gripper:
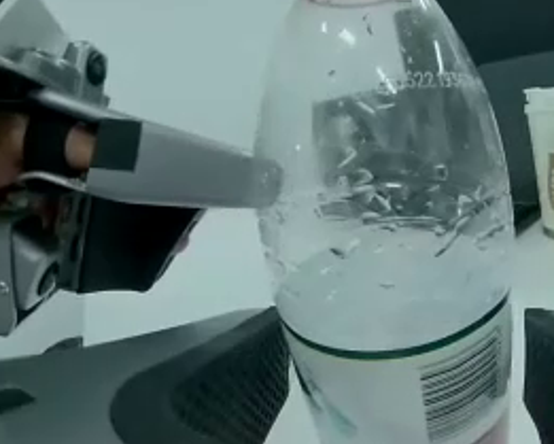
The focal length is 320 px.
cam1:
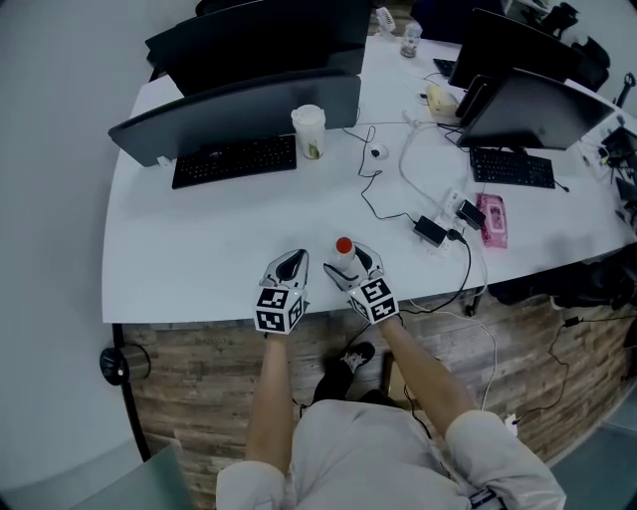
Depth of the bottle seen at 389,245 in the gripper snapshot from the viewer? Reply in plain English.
Close to 5.7 cm.

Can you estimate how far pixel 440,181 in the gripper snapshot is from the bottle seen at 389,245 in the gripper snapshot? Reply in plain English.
Best guess: 1.5 cm.

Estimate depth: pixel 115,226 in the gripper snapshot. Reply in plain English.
Estimated at 17.0 cm.

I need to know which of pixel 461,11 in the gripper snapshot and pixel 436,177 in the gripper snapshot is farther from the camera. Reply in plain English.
My answer is pixel 461,11 in the gripper snapshot.

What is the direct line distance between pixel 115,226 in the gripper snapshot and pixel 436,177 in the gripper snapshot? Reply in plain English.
It comes to 16.1 cm.

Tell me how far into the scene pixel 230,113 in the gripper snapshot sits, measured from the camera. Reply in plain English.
The depth is 167.0 cm.

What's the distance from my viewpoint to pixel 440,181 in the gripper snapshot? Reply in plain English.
5.3 cm or so.

